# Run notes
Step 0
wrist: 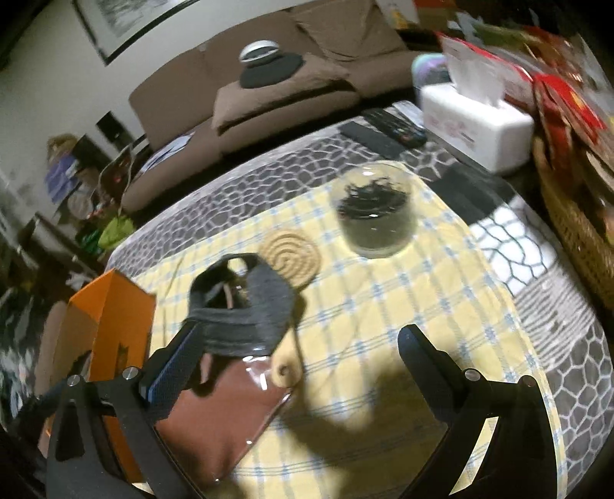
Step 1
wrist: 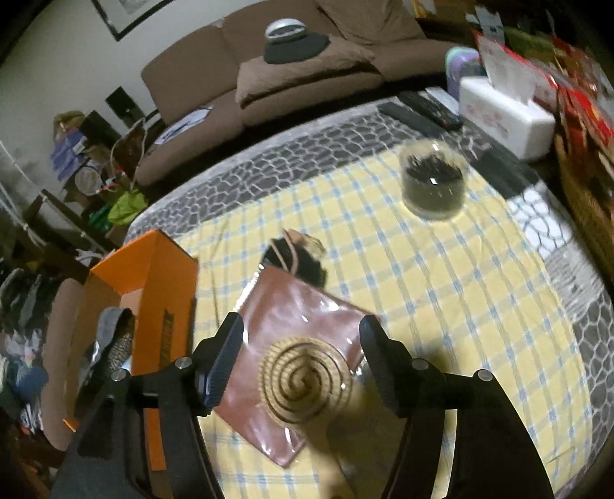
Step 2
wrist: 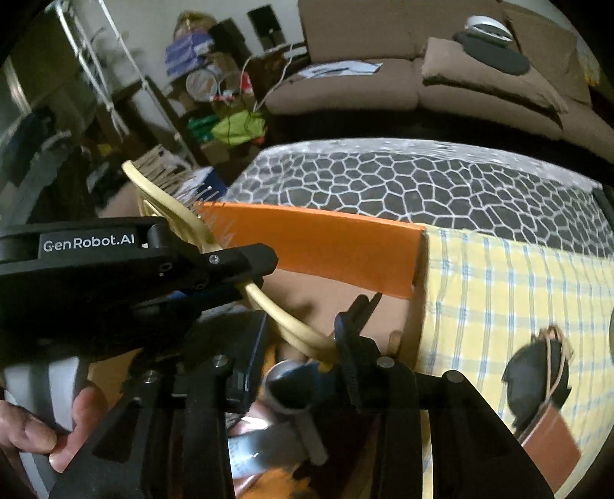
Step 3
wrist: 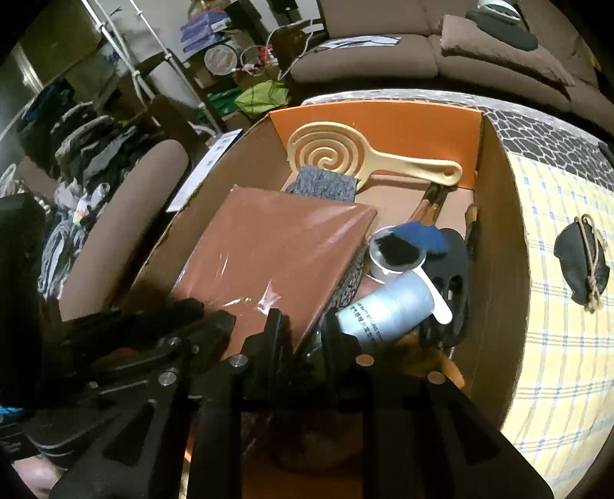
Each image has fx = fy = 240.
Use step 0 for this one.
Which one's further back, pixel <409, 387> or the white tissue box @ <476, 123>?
the white tissue box @ <476, 123>
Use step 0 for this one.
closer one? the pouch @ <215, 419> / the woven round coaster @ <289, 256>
the pouch
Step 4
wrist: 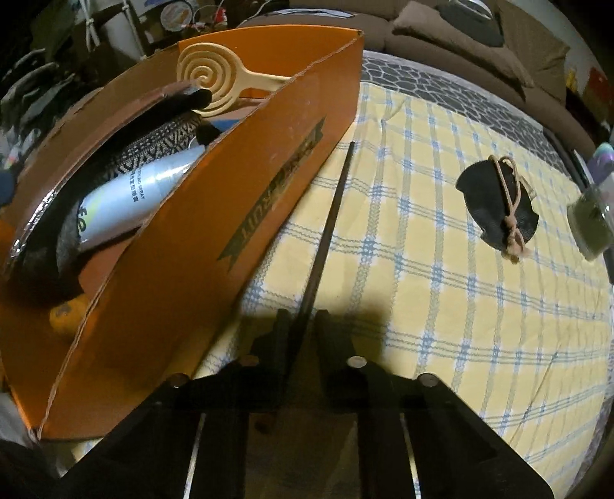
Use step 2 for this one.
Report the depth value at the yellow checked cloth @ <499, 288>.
about 17.5 centimetres
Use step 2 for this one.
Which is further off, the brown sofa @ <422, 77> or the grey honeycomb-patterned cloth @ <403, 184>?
the brown sofa
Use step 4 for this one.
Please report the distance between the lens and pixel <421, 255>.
about 14.1 centimetres
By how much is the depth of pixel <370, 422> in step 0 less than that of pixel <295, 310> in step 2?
8.5 centimetres
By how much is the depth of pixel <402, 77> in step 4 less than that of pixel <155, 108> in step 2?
80.5 centimetres
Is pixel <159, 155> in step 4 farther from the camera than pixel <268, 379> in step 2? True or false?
false
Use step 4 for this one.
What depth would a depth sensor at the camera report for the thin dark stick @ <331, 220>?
about 15.0 centimetres
